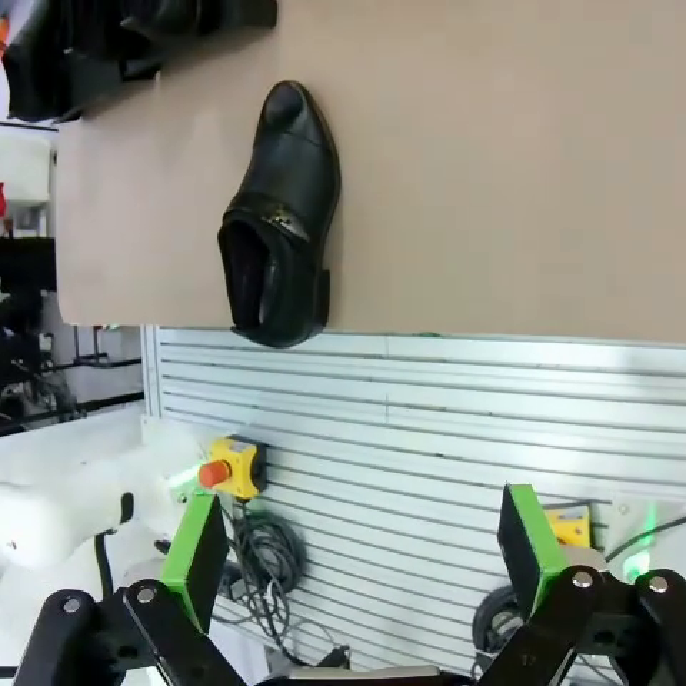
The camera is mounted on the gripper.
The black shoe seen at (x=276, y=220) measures 10 cm across.
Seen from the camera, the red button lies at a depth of 73 cm.
